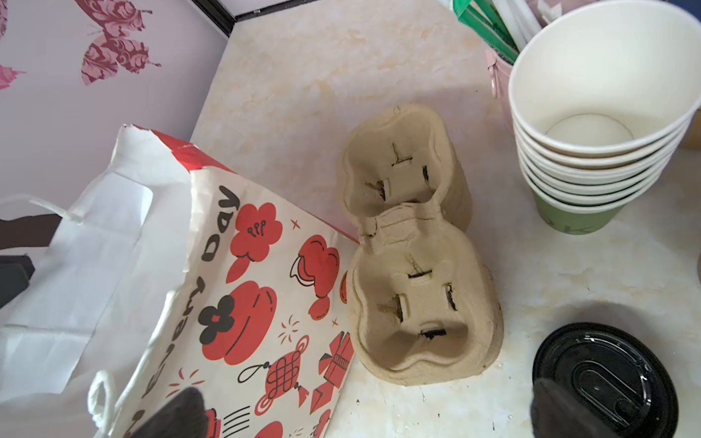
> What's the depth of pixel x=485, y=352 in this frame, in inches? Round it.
8 in
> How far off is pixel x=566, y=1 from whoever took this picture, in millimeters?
282 mm
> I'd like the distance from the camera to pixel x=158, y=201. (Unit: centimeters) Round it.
28 cm
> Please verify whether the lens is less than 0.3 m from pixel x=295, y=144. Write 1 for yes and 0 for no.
0
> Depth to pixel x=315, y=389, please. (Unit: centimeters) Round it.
31 cm
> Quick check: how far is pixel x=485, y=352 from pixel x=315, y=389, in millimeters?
173 mm
